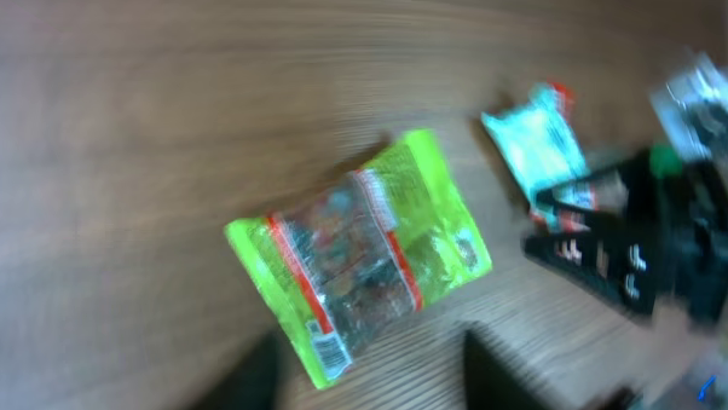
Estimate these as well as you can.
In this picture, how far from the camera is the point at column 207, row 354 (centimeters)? ~26.2 cm.
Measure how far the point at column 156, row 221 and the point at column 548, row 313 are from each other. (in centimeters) ~41.2 cm.
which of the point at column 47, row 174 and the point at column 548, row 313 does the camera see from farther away The point at column 548, row 313.
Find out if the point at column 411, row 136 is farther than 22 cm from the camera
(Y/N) Y.
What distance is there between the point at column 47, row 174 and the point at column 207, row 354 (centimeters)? ~14.2 cm.
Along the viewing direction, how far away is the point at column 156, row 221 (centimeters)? ~24.3 cm.
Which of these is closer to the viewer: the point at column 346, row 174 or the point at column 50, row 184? The point at column 50, row 184.
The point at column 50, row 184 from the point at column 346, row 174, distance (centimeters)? ~18.1 cm.
